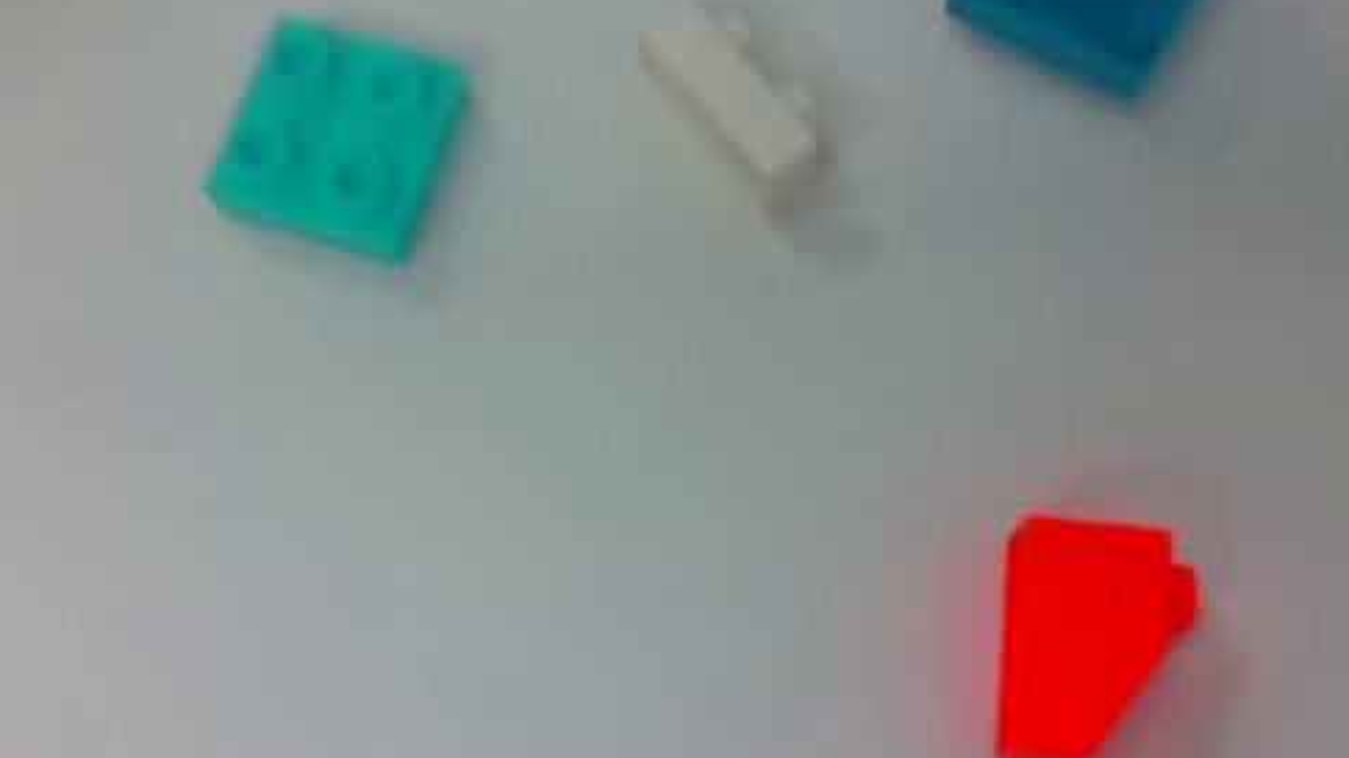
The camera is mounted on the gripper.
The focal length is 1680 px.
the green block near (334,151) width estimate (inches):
1.3
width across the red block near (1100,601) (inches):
0.8
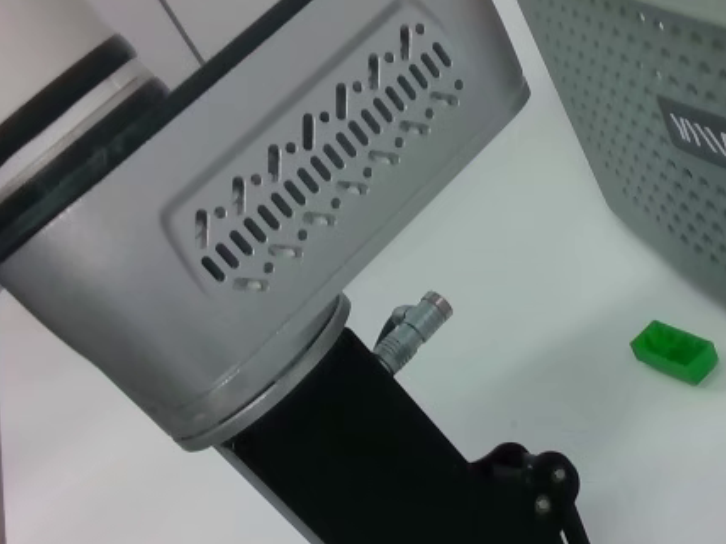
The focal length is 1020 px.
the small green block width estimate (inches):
0.7
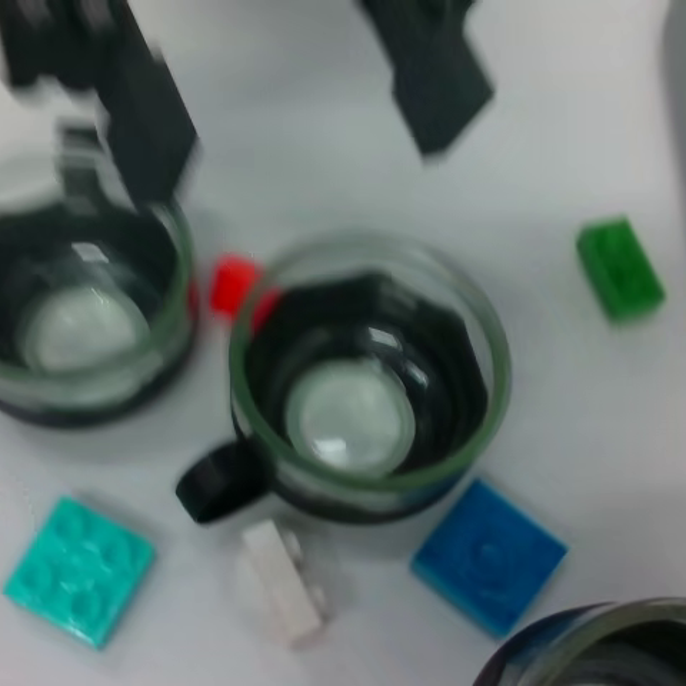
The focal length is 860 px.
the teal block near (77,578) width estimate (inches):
1.2
